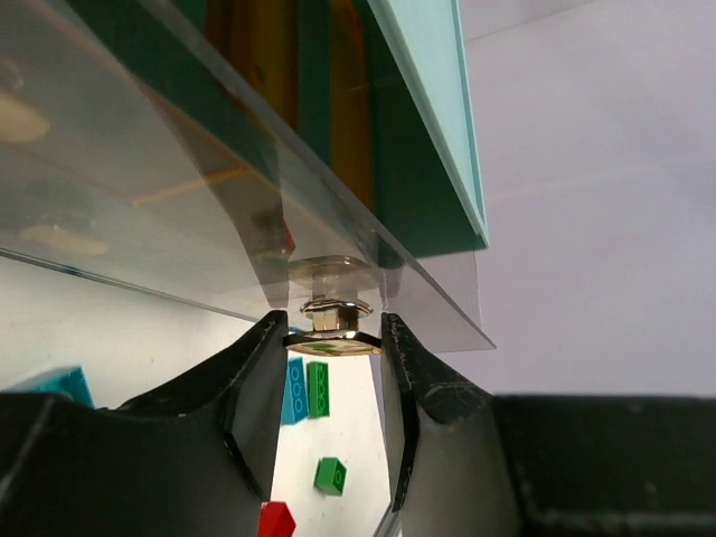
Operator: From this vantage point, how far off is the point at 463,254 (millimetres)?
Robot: 301
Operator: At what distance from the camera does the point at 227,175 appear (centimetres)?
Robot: 8.6
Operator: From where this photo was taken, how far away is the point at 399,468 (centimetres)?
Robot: 8.9
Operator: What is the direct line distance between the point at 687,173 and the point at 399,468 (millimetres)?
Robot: 695
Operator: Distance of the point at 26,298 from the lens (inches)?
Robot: 9.5
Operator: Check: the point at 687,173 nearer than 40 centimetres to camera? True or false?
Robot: False.
